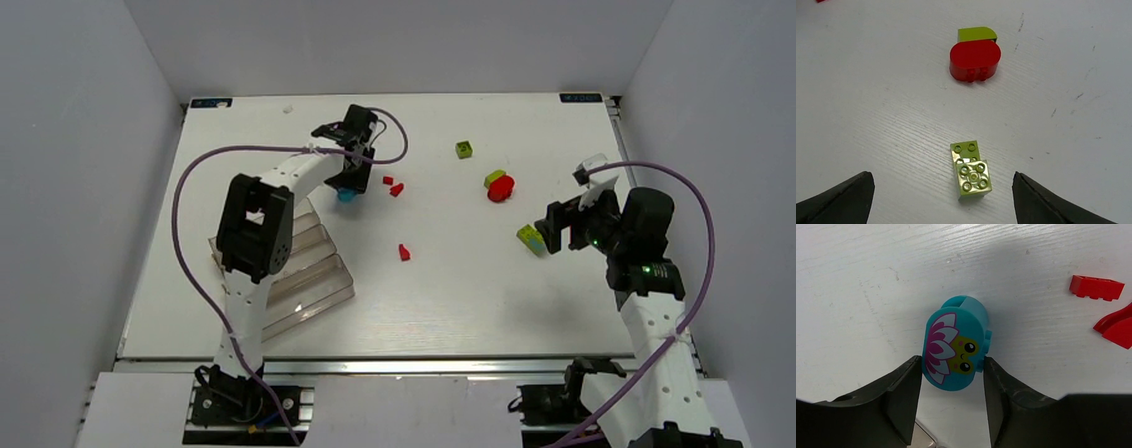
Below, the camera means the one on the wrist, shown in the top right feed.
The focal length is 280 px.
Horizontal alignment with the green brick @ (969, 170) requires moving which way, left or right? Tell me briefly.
right
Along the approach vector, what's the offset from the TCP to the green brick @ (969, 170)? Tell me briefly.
I'd say 7.5 cm.
